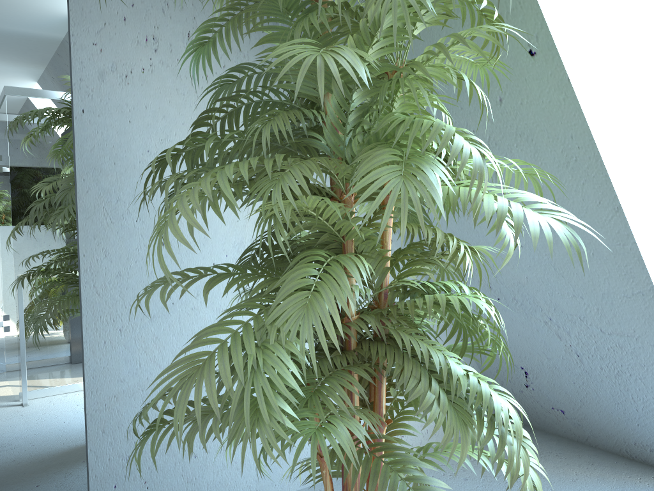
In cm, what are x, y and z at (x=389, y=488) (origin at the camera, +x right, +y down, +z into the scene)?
(12, 45, 105)

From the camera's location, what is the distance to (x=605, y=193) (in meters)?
1.77

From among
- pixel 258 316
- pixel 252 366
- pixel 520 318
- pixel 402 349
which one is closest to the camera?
pixel 252 366

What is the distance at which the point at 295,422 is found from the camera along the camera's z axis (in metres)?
0.99

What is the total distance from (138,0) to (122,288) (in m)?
1.03

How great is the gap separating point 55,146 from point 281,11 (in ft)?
3.81

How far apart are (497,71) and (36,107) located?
4.88 feet

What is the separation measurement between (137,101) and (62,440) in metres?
1.20

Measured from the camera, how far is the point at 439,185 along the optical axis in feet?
3.10

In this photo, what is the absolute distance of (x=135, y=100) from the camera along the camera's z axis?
2024 millimetres

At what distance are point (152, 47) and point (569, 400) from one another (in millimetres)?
2378

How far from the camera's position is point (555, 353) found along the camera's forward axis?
251 centimetres

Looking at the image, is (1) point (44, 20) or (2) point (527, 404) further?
(2) point (527, 404)

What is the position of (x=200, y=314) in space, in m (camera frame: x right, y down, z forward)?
(-0.48, 0.26, 2.17)

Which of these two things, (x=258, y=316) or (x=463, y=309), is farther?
(x=463, y=309)

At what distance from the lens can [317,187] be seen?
46.0 inches

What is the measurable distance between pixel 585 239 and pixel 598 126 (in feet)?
1.43

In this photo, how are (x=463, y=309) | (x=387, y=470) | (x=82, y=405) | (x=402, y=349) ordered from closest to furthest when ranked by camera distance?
(x=387, y=470) → (x=402, y=349) → (x=463, y=309) → (x=82, y=405)

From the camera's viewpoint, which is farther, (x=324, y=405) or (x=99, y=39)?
(x=99, y=39)

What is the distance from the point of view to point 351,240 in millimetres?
1178

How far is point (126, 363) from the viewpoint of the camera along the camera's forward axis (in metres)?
2.02

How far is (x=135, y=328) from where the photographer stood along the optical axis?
2037 mm

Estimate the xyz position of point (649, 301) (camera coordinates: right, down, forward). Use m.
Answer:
(1.11, 0.19, 1.94)
